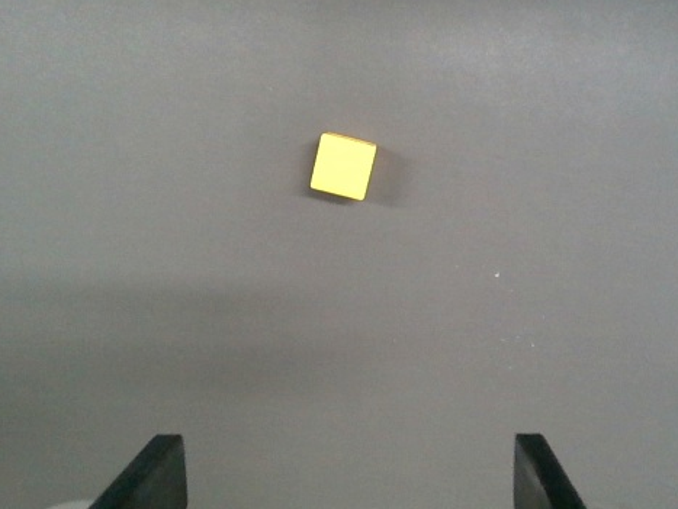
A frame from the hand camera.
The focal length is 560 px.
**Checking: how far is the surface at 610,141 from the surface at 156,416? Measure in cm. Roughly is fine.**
Looks like 56cm.

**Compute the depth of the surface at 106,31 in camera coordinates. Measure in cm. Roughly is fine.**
Somewhere near 54cm.

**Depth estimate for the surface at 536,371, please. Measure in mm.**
Around 590mm.

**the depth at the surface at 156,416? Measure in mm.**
That's 630mm.

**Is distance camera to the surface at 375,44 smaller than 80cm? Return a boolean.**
True

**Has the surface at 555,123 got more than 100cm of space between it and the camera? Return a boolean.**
False

